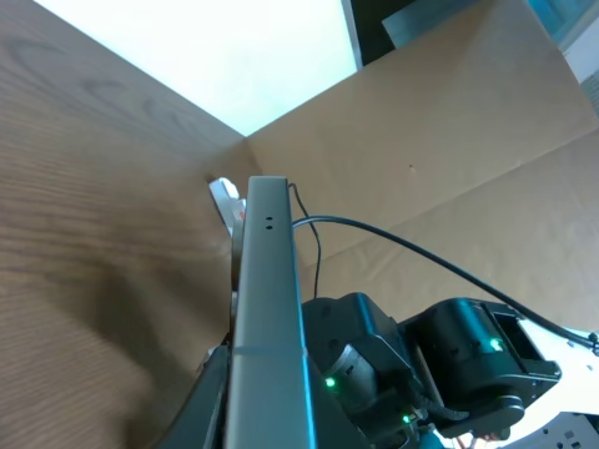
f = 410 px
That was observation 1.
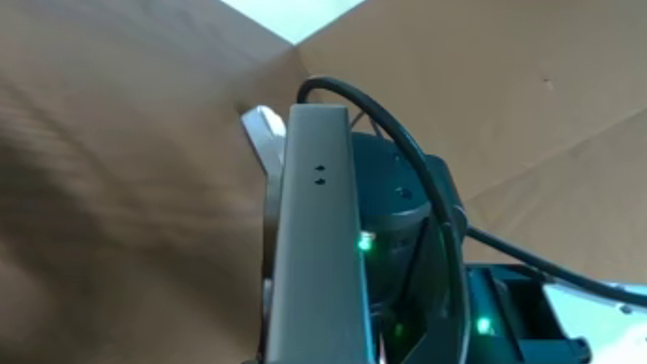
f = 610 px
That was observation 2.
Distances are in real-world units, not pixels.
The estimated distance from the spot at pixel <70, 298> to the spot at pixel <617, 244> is 79.8 cm.
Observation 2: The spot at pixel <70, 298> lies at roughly 34.6 cm from the camera.
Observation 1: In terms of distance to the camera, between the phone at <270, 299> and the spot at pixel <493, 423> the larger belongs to the spot at pixel <493, 423>.
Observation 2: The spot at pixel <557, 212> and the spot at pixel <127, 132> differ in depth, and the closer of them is the spot at pixel <127, 132>.
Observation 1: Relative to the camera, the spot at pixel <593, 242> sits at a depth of 90.9 cm.
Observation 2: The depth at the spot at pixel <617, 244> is 89.6 cm.
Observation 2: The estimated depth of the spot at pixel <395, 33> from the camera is 105.8 cm.
